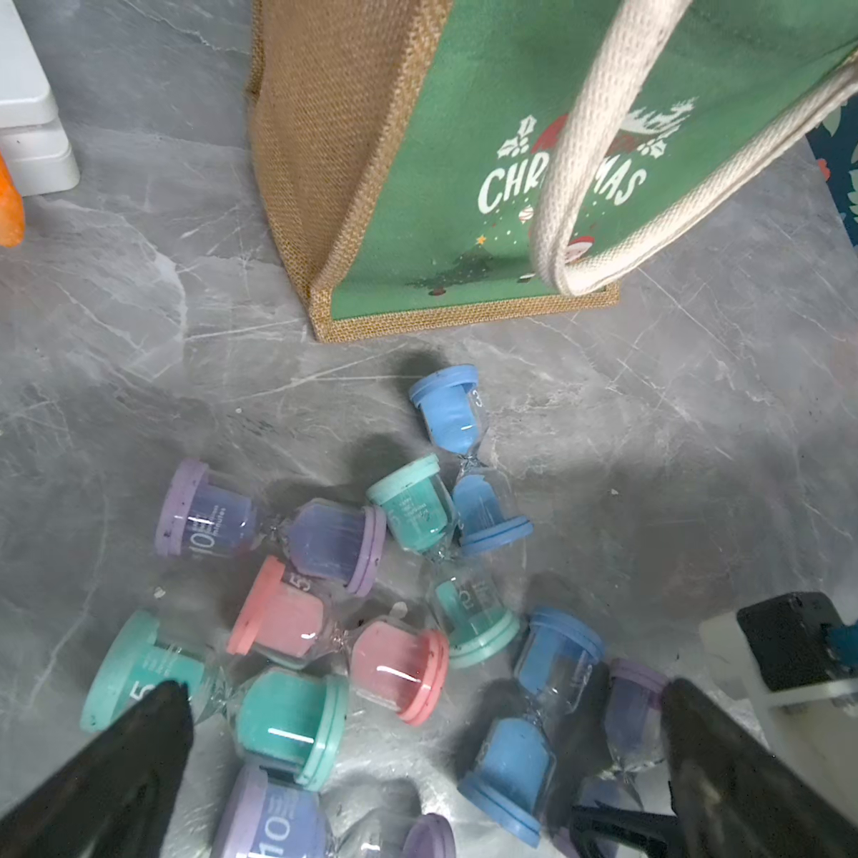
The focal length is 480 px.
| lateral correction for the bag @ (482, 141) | right |
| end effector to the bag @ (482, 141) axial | 16.5 cm |
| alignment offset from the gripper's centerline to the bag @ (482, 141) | right 2.0 cm and up 9.9 cm |
